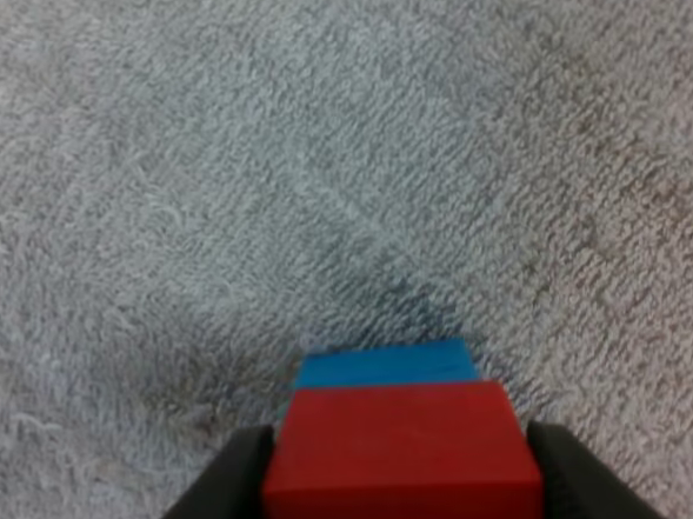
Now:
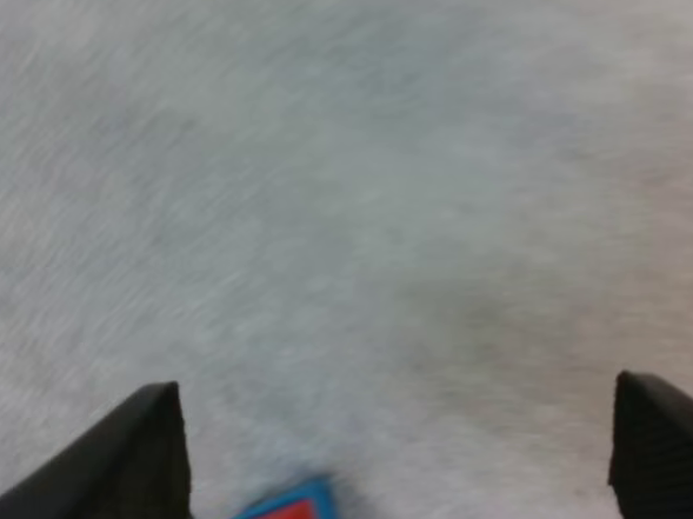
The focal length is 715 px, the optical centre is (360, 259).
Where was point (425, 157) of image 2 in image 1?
out of view
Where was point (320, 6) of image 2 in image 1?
out of view
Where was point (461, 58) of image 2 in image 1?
out of view
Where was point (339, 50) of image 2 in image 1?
out of view
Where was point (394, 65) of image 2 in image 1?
out of view
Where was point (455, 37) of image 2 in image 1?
out of view
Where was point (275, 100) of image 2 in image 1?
out of view
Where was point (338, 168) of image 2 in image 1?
out of view
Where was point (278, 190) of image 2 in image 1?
out of view
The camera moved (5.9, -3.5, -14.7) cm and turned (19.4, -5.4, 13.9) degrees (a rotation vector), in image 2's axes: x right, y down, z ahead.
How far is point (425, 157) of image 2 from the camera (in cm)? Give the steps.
Match in image 1: out of view, so can't triangulate
Depth ≈ 30.3 cm
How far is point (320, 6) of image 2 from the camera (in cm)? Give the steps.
Match in image 1: out of view, so can't triangulate
Depth ≈ 32.2 cm
